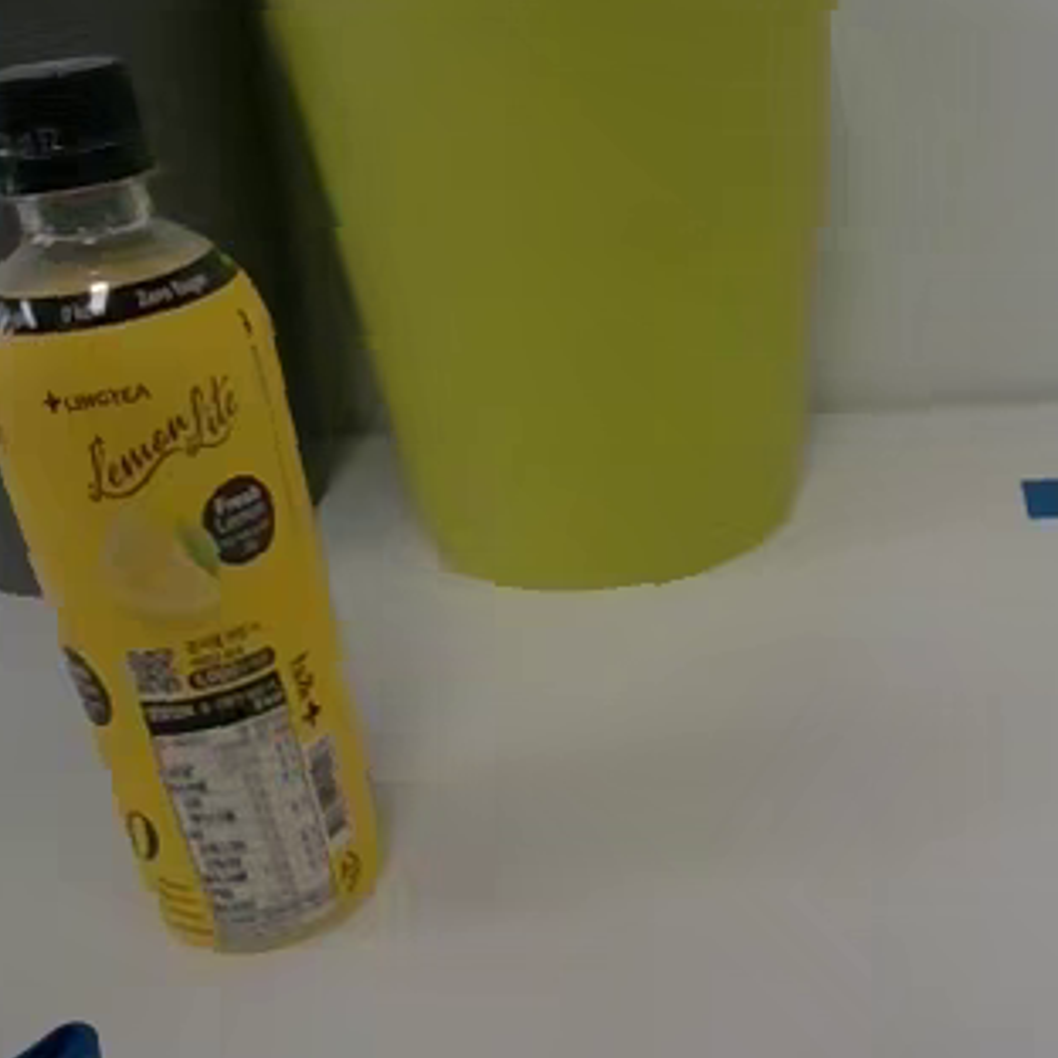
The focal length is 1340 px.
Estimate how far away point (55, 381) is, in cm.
26.2
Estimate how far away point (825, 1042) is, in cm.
29.9
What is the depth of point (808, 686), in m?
0.43
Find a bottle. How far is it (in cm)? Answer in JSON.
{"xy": [140, 415], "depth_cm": 26.7}
